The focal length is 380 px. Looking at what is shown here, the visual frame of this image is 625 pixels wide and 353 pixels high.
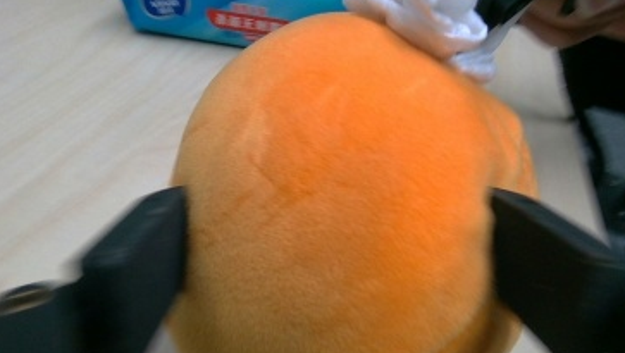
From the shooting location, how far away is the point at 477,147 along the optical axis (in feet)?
0.297

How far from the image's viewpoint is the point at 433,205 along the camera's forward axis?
0.252ft

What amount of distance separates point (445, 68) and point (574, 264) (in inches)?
2.57

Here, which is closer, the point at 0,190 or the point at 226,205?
the point at 226,205

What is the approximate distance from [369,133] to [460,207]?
0.025 m

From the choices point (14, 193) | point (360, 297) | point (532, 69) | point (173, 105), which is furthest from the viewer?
point (532, 69)

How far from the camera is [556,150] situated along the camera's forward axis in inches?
10.20

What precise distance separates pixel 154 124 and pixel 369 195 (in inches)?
7.18

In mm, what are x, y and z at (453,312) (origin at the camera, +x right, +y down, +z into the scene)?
(28, 27, 74)

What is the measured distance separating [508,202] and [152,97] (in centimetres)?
22.0

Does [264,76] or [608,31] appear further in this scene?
[608,31]

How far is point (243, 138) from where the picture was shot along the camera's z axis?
0.080m

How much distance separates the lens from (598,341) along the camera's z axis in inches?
2.41

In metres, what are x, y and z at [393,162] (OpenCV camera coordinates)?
(0.017, -0.003, 0.078)

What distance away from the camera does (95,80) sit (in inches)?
9.54

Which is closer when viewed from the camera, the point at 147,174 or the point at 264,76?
the point at 264,76

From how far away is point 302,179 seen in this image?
0.076 metres

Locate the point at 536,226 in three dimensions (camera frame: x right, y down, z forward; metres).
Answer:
(0.043, 0.010, 0.073)

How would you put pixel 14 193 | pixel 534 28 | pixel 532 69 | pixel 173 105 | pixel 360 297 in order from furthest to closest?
pixel 532 69, pixel 173 105, pixel 534 28, pixel 14 193, pixel 360 297

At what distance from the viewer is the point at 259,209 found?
76mm

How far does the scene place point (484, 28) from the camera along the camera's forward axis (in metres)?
0.106

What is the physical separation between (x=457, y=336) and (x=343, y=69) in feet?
0.201

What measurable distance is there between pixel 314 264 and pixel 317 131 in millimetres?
27
